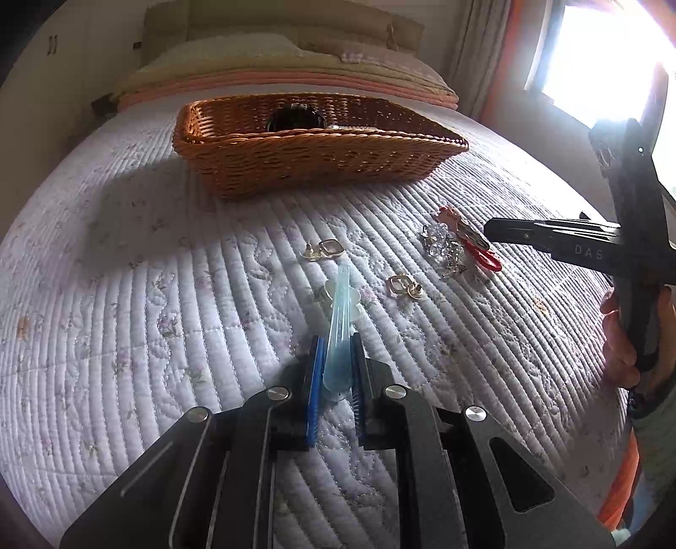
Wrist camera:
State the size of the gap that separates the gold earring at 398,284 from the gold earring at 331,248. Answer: 3.4 cm
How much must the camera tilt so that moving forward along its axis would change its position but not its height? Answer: 46 deg
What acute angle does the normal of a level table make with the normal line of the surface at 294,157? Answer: 56 deg
